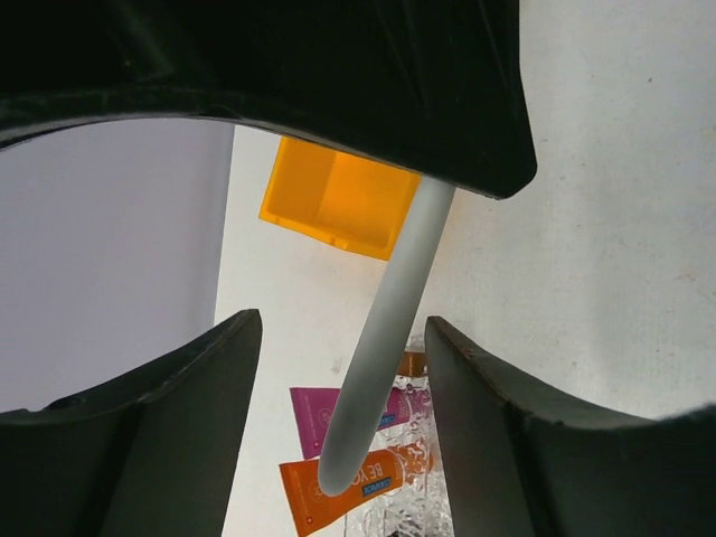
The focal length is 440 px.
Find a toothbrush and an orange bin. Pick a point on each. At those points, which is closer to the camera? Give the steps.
Toothbrush: at (387, 336), depth: about 11.3 cm
Orange bin: at (336, 201), depth: about 51.7 cm
Comparison: 11.3 < 51.7
Answer: toothbrush
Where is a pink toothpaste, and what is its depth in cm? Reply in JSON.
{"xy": [316, 410], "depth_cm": 29.5}
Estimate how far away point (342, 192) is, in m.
0.513
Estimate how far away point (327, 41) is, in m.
0.074
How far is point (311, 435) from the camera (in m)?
0.285
